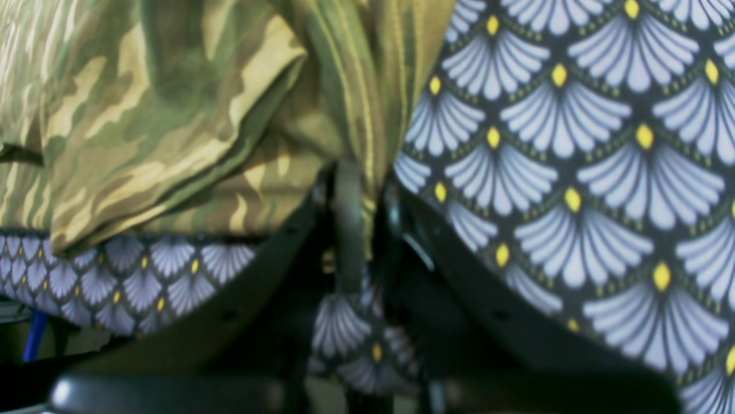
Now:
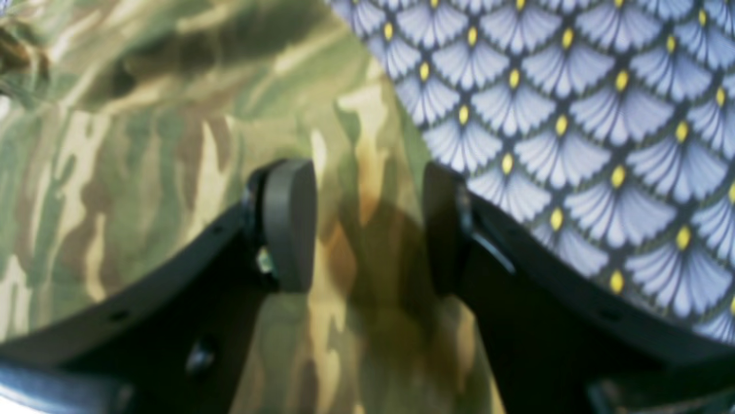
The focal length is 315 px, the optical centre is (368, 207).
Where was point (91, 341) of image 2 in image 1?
on the gripper
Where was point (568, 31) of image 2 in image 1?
out of view
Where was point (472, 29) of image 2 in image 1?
out of view
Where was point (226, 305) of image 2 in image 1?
on the gripper
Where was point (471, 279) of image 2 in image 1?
on the gripper
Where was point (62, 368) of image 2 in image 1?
on the gripper
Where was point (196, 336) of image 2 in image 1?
on the gripper
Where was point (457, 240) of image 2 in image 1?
on the gripper
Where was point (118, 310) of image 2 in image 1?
on the gripper
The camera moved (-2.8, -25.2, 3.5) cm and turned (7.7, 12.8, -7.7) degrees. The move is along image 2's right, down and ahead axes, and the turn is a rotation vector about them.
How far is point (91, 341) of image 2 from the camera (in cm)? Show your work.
In image 1: it moves with the camera, so can't triangulate
Depth ≈ 4.9 cm
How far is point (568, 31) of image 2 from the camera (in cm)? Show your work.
In image 1: out of view, so can't triangulate
Depth ≈ 13.3 cm
